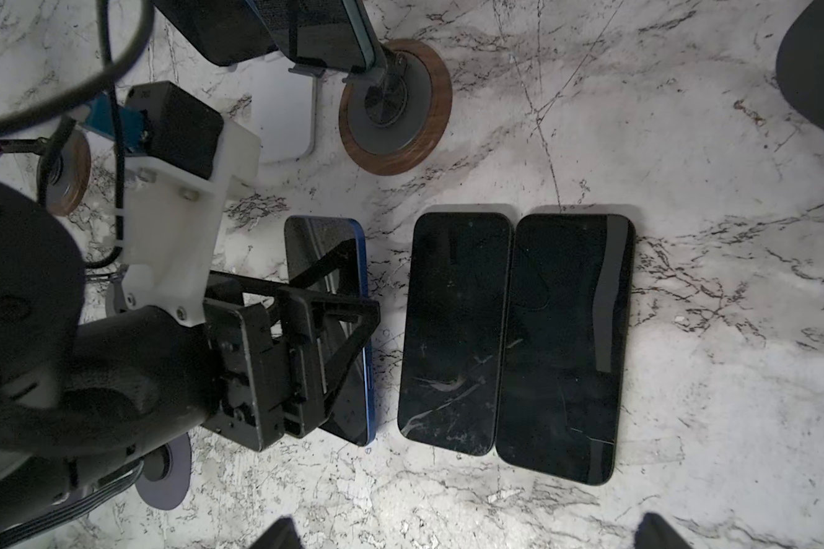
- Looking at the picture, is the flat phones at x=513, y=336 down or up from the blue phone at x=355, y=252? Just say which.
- down
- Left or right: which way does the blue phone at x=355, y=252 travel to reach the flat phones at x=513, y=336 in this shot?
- right
